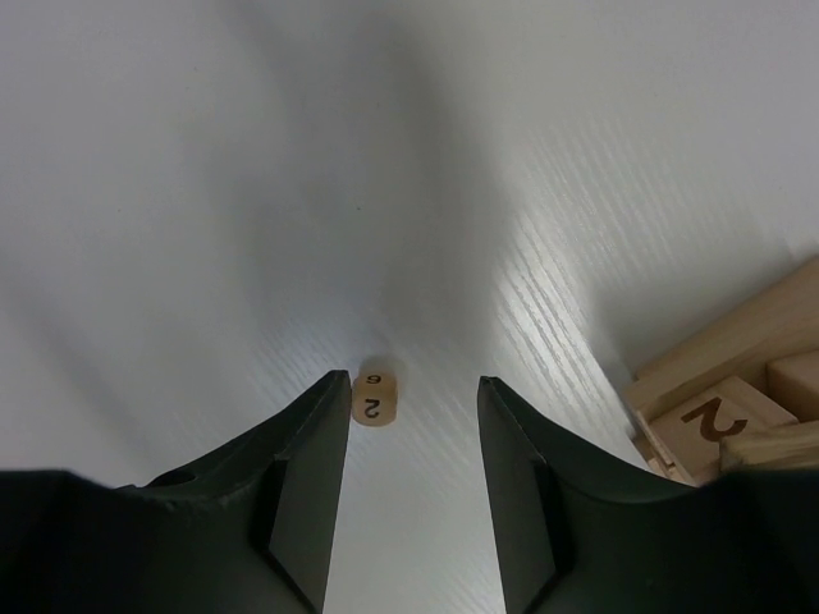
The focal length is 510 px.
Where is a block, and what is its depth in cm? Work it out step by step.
Position in the image: (732, 408)
Edge pixels: (671, 457), (765, 397)
Size in pixels = sqrt((765 - 671)^2 + (457 - 397)^2) = 112 px
Actual size: about 3.1 cm
Distance from the camera = focal length * actual size / size in pixels = 510 * 3.1 / 112 = 14.1 cm
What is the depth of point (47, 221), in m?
0.176
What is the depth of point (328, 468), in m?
0.111
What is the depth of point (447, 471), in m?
0.198
